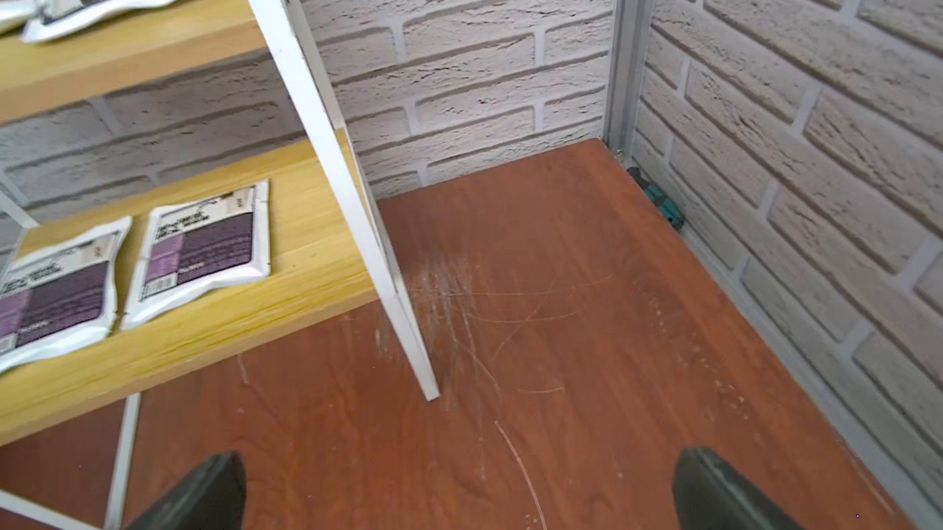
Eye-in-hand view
The gripper's remaining advance to be level with the bag near (203,252) is 0.216 m.
Compared with the jaws, the bag near (203,252) is off to the left.
